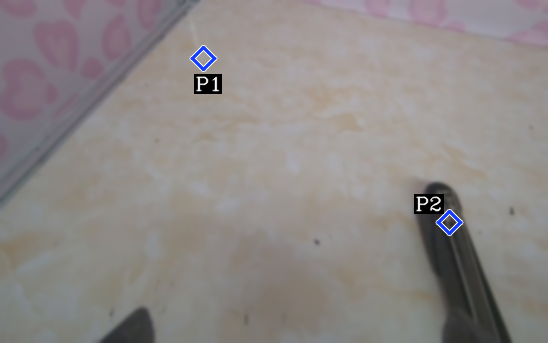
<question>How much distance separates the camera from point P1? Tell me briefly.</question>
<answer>The camera sees point P1 at a depth of 386 mm.</answer>
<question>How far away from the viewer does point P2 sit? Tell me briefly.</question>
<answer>From the viewpoint of this photo, point P2 is 225 mm away.</answer>
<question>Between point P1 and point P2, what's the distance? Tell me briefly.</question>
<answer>The distance separating point P1 and point P2 is roughly 327 mm.</answer>
